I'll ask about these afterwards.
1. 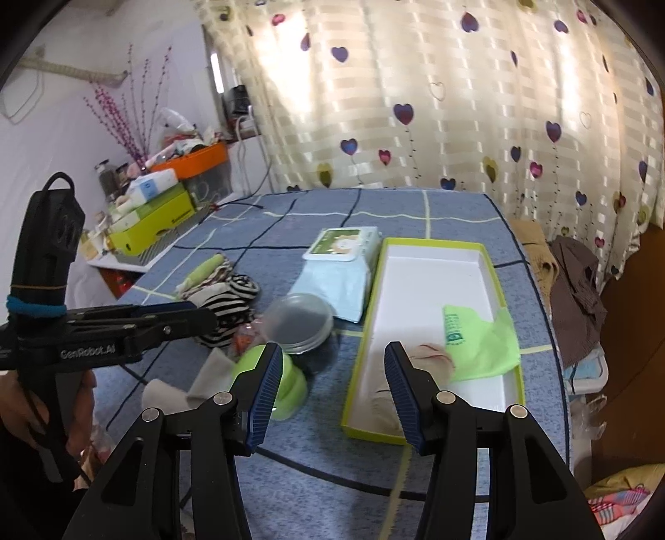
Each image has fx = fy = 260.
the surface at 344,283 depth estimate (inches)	10.8
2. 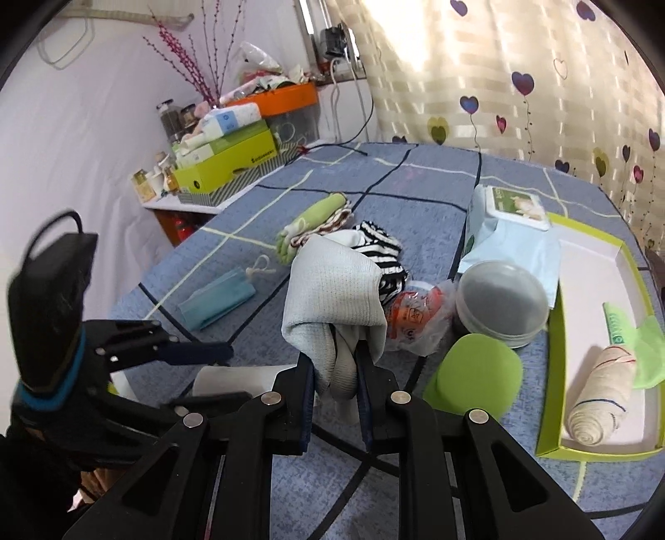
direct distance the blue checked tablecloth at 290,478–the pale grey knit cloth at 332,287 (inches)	5.4
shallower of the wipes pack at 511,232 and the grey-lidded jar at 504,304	grey-lidded jar
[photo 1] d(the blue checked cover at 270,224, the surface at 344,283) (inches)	13.8
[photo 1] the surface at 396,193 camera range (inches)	23.5
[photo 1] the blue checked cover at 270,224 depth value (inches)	22.1
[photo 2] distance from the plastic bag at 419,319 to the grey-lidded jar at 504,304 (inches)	2.5
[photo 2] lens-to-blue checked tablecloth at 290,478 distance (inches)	5.3
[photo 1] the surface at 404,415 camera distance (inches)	3.2
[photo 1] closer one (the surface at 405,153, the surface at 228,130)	surface at 405,153
